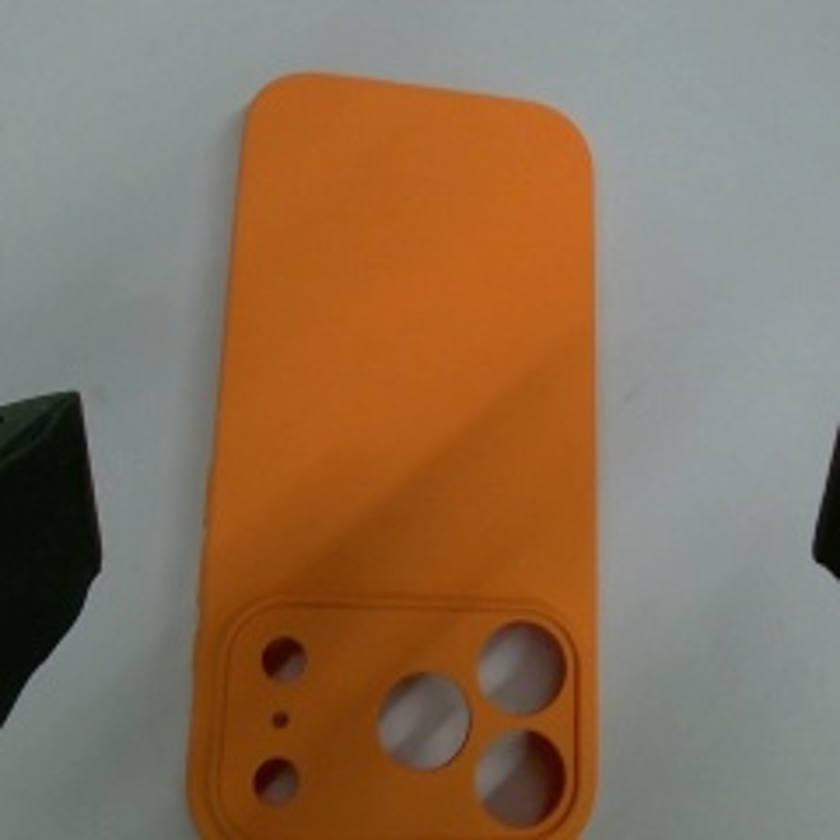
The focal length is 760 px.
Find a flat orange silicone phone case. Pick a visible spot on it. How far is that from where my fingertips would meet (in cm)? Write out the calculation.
Where the fingertips would meet: at (477, 433), depth ≈ 11.2 cm
Flat orange silicone phone case: at (404, 439), depth ≈ 14.7 cm
Ahead = object depth - fingertip depth = 14.7 - 11.2 = 3.5 cm
Right of the fingertips ≈ -1.1 cm
Down from the fingertips ≈ 0.2 cm
Total distance = √(ahead² + right² + down²) = √(3.5² + (-1.1)² + 0.2²) = 3.7 cm
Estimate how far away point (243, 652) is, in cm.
13.4
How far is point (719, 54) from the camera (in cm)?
18.9
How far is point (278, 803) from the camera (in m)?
0.132
